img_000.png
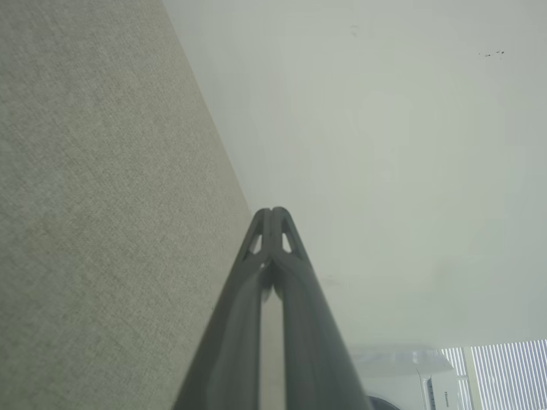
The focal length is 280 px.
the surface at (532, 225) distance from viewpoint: 68.8 cm
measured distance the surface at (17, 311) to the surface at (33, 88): 11.0 cm
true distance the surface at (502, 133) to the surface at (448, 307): 62.0 cm
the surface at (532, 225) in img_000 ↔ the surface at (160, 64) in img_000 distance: 91.4 cm
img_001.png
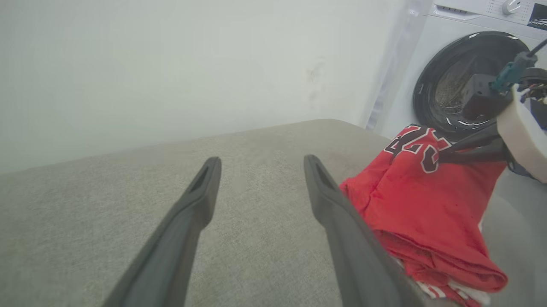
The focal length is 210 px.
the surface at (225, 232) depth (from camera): 22.3 cm
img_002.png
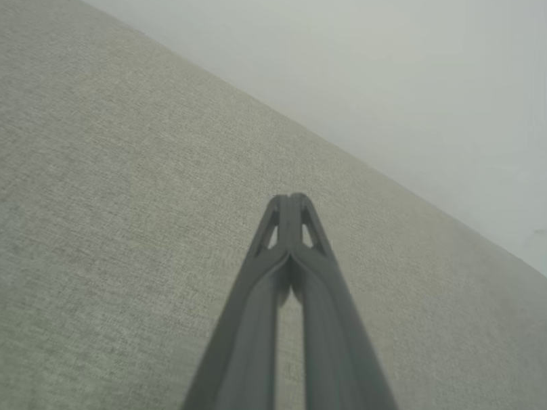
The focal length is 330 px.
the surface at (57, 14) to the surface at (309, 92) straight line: 40.3 cm
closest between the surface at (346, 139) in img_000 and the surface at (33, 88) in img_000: the surface at (33, 88) in img_000
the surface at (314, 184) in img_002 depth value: 34.3 cm
